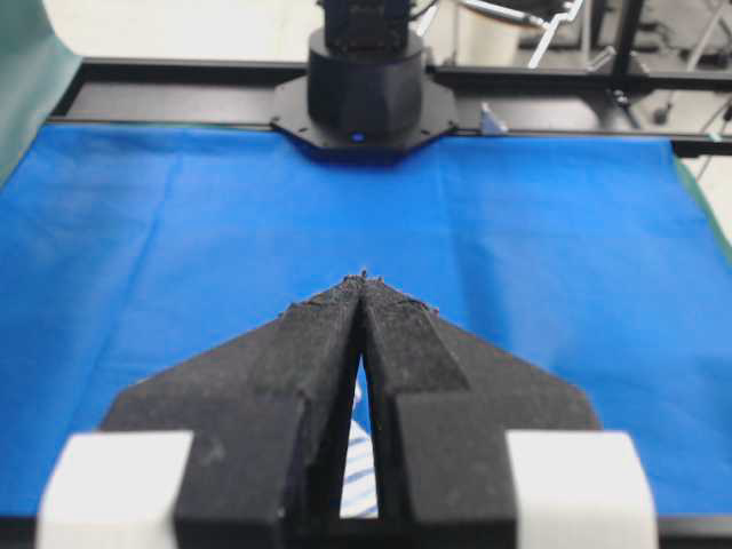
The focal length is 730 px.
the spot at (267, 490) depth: 83 millimeters.
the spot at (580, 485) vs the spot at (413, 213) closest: The spot at (580, 485).
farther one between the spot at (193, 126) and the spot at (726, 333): The spot at (193, 126).
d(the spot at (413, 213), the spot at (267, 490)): 625 millimeters.
